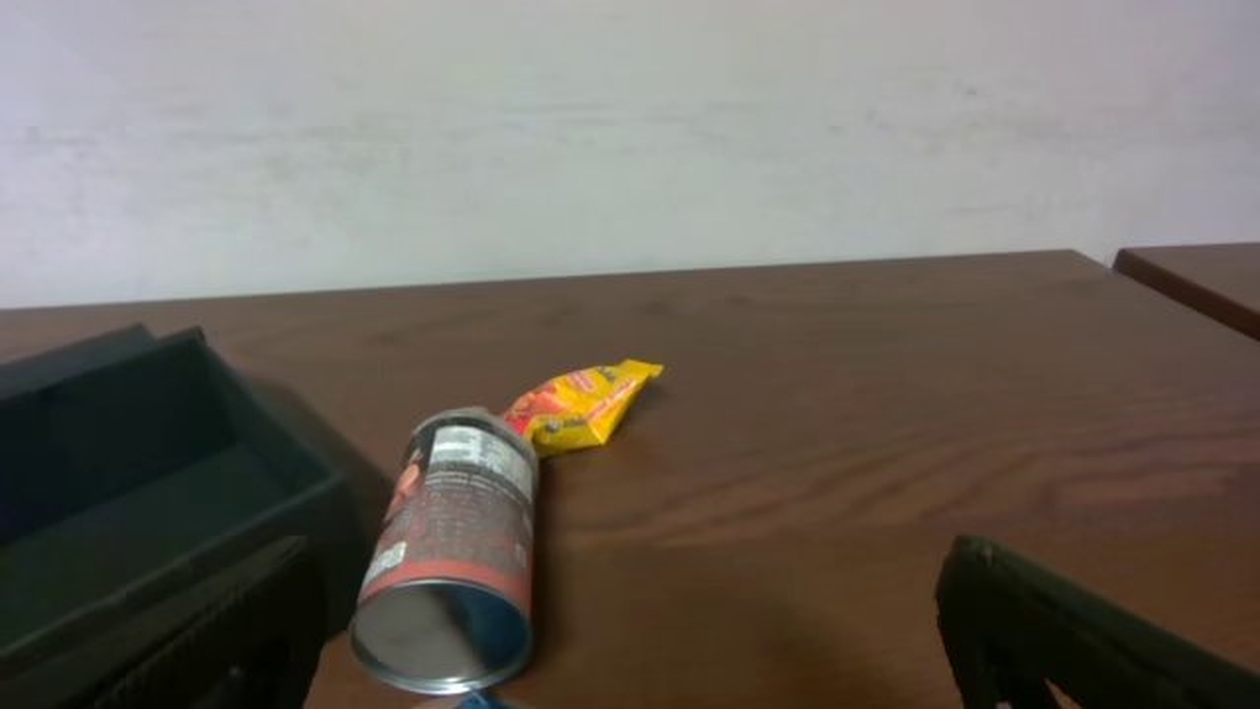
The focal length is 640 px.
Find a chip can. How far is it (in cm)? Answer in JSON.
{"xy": [440, 627], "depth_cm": 23.2}
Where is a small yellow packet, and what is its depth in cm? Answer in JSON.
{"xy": [566, 416], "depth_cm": 37.3}
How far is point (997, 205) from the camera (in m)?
0.608
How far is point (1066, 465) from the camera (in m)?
0.367
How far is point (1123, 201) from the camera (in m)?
0.617
